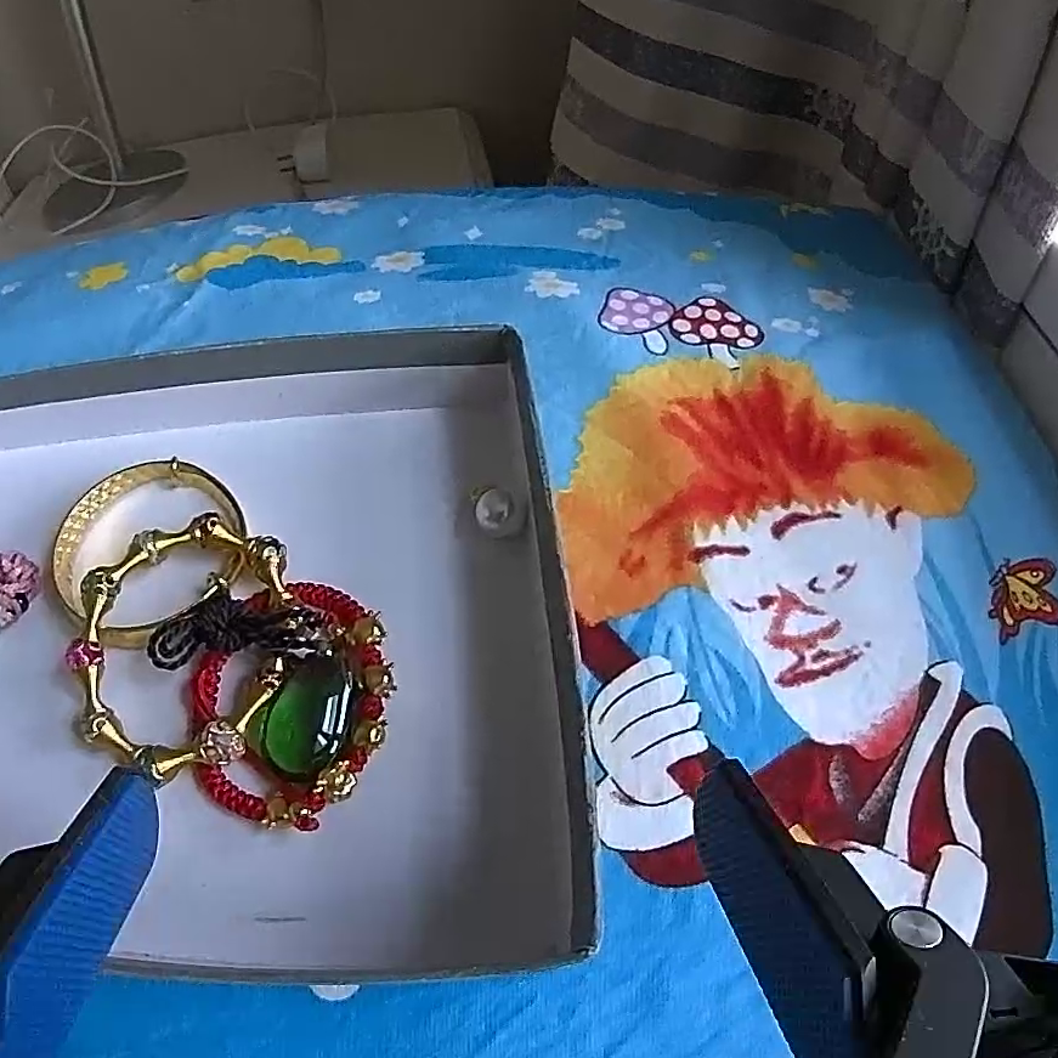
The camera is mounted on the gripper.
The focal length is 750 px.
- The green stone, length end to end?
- 30 millimetres.
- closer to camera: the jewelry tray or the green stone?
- The green stone.
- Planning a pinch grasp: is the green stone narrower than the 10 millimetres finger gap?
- No.
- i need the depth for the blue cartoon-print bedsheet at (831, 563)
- 201 millimetres.
